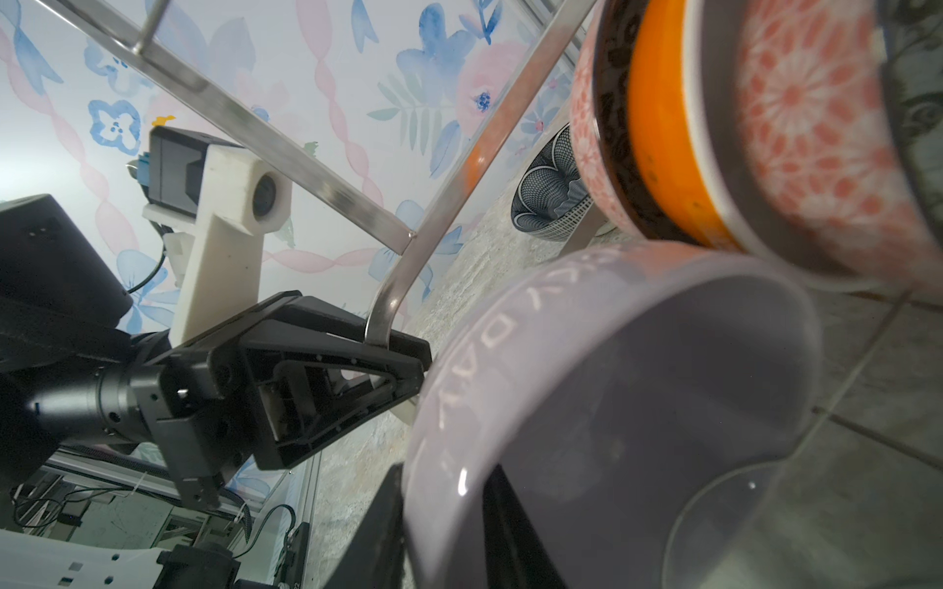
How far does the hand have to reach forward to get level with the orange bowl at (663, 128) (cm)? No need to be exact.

3cm

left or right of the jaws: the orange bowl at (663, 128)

Right

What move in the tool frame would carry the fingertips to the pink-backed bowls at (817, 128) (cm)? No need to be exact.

Right by 7cm, then up by 9cm, then forward by 1cm

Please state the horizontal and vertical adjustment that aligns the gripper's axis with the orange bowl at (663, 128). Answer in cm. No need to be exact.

Right by 6cm, then up by 8cm

